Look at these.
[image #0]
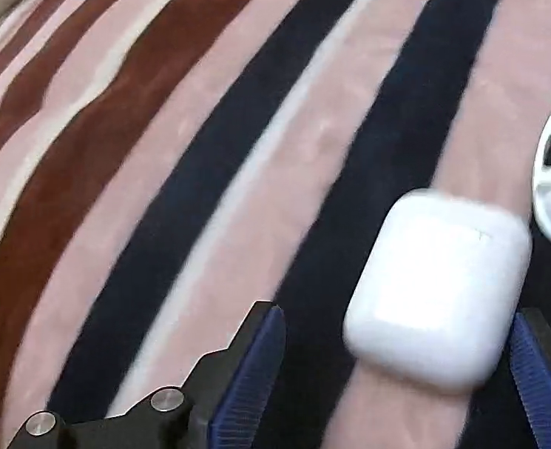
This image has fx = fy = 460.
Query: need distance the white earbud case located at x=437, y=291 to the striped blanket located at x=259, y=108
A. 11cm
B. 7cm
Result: A
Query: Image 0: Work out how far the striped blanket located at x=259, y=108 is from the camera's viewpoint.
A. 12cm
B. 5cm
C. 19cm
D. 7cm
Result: C
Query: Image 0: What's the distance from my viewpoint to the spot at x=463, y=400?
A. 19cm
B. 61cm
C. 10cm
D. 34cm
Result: C
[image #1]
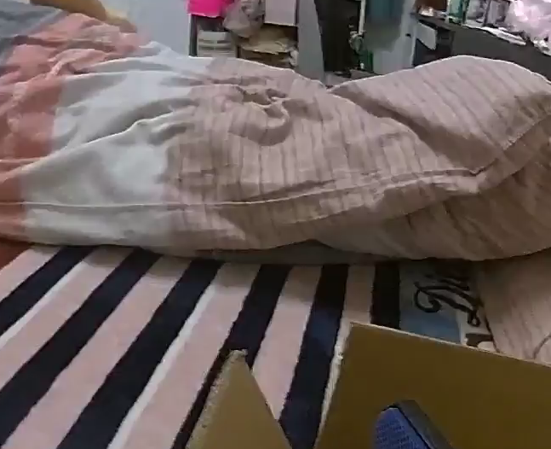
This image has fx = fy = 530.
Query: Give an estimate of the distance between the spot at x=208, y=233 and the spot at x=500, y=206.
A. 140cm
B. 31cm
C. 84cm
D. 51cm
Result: B
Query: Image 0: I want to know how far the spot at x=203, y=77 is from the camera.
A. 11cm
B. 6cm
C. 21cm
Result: C
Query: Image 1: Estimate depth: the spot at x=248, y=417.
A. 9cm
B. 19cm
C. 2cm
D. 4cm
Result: B
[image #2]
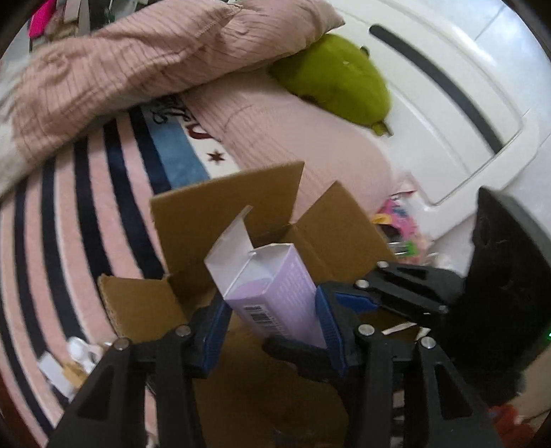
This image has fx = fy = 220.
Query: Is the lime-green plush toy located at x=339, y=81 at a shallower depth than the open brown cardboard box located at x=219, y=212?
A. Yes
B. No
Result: B
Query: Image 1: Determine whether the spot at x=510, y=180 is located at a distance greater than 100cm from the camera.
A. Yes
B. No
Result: B
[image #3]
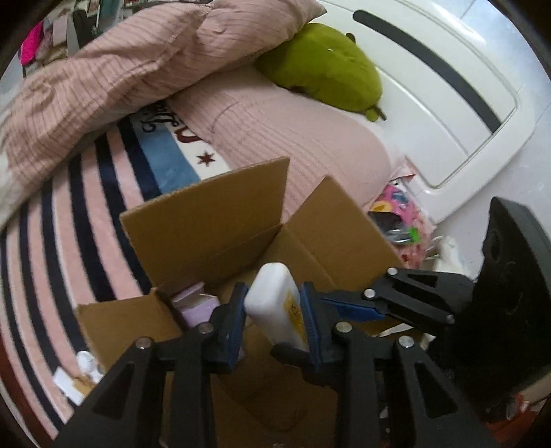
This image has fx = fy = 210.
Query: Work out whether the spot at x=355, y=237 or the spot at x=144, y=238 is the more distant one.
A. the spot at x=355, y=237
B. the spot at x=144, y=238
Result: A
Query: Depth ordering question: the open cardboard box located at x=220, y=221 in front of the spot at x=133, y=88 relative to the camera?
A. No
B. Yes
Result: B
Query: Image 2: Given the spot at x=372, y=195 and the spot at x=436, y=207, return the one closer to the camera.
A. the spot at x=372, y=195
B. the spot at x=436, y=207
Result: A
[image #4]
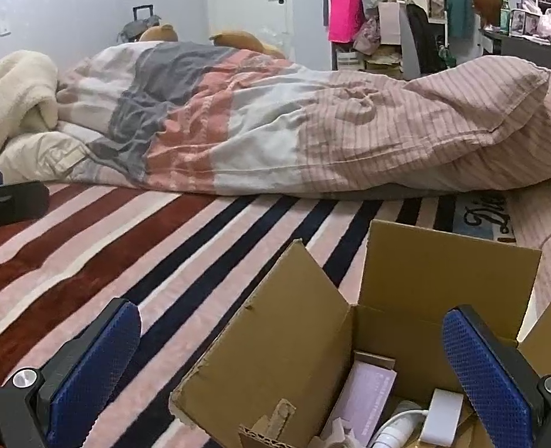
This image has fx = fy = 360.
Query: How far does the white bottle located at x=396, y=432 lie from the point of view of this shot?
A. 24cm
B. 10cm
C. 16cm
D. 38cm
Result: A
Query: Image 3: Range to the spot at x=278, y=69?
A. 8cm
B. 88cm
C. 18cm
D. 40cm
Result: D
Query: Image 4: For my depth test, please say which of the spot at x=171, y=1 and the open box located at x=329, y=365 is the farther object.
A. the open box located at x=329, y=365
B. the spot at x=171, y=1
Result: B
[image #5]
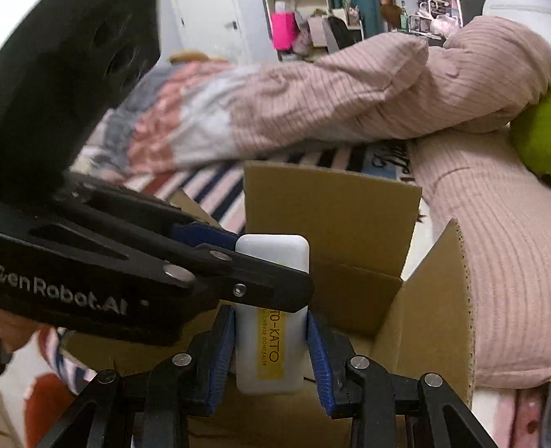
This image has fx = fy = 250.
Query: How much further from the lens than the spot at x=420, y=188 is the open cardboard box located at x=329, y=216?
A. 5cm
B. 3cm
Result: B
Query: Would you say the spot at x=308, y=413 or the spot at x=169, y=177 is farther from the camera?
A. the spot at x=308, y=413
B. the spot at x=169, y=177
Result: B
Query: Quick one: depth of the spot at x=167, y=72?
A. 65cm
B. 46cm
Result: A
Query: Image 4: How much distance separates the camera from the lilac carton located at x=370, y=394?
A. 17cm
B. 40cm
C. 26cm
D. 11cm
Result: C
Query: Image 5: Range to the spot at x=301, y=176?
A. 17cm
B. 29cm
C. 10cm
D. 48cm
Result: A
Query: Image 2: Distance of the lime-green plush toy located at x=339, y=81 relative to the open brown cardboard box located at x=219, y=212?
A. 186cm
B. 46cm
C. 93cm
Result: B
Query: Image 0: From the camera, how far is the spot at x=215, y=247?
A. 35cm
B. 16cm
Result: B
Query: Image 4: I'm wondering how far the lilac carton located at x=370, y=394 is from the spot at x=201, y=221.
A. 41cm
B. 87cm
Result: A
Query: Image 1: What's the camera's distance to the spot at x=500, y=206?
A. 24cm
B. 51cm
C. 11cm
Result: B
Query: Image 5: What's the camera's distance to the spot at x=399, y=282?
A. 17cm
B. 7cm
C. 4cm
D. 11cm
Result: A
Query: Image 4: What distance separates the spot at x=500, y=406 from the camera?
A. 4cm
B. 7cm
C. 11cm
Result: B
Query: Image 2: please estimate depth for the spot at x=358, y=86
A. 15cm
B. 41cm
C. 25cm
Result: B
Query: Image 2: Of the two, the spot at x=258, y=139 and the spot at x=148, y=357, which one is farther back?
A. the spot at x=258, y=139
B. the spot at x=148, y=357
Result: A
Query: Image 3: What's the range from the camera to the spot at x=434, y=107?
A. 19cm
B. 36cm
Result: B
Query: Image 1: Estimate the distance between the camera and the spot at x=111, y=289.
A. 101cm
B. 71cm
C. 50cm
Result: C
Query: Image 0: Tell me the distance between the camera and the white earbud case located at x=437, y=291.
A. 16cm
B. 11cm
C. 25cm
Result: B
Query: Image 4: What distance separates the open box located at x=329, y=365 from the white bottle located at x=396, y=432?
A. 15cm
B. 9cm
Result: B
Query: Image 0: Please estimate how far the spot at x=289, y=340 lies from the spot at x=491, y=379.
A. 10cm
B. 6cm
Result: B
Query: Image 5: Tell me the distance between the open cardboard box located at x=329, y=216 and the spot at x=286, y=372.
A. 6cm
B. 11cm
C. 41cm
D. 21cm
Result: B
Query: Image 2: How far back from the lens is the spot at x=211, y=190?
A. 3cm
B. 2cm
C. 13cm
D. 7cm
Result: C
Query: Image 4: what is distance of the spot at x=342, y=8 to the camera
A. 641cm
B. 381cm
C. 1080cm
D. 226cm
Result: D
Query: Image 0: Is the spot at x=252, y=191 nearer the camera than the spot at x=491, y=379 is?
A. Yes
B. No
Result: B
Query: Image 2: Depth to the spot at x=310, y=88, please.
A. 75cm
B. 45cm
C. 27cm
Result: B
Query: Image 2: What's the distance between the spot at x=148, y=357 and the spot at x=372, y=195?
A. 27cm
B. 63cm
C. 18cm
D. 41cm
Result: D
